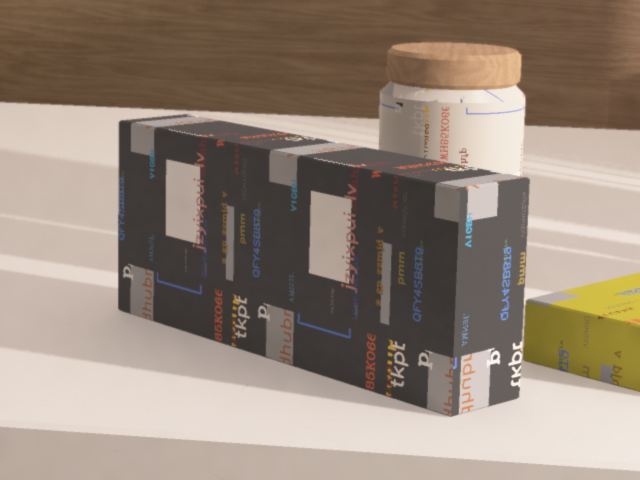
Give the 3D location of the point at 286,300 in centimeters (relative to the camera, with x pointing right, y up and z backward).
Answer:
(-1.3, -2.4, -73.0)

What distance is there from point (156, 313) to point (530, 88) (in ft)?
9.279

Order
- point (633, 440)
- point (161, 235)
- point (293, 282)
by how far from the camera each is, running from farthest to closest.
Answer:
point (161, 235)
point (293, 282)
point (633, 440)

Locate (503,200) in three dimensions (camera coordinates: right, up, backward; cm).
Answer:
(6.7, 1.4, -67.0)

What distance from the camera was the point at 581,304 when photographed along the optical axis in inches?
28.95

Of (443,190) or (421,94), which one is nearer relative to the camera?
(443,190)

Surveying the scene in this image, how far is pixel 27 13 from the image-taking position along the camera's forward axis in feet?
13.238

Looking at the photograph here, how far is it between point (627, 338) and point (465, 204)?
0.327ft

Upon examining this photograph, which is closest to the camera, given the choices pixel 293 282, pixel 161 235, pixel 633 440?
pixel 633 440

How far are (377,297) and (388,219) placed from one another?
0.031 m

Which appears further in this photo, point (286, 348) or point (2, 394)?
point (286, 348)

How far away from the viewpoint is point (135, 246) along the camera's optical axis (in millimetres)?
799

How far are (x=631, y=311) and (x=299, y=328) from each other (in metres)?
0.132

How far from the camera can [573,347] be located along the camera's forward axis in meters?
0.729

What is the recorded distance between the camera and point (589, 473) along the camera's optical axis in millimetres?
626

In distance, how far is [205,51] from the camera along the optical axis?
3.859 metres

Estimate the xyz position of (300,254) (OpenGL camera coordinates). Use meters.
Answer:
(-0.008, -0.006, -0.720)

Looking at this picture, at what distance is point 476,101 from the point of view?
789 millimetres

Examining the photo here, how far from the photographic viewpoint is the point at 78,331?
30.64 inches

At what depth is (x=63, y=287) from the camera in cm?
85.6

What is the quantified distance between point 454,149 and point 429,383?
0.149 m

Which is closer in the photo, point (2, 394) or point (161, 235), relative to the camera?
point (2, 394)

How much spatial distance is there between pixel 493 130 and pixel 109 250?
239 millimetres
